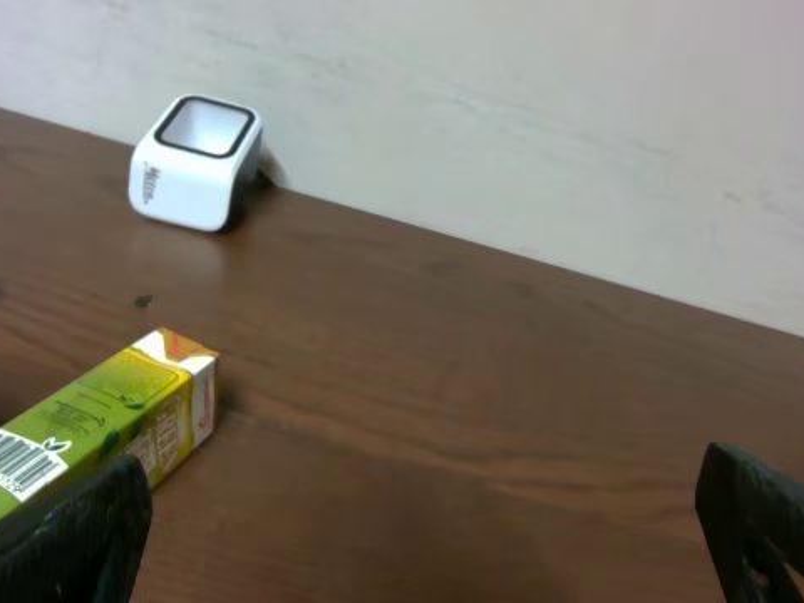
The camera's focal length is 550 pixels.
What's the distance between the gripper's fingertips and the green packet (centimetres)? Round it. approximately 18 centimeters
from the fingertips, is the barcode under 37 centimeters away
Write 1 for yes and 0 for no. 1
